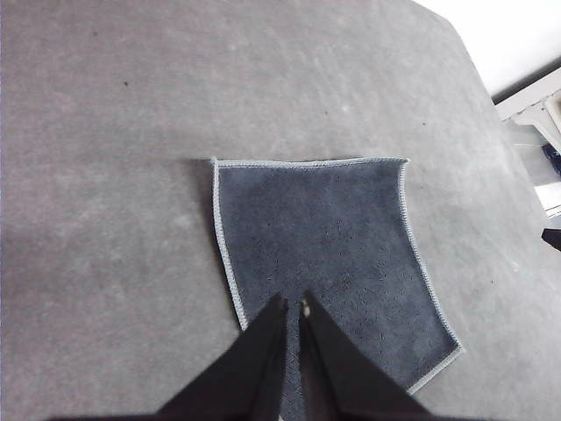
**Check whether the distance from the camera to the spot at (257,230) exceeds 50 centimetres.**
No

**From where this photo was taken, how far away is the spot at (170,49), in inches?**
About 13.4 inches from the camera.

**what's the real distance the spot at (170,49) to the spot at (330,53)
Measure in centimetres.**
roughly 24.1 centimetres

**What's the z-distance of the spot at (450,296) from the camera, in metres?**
Roughly 0.467 metres from the viewpoint.

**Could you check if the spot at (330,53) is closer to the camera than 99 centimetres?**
Yes

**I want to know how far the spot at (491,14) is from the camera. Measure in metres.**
The camera is 1.007 metres from the spot at (491,14).

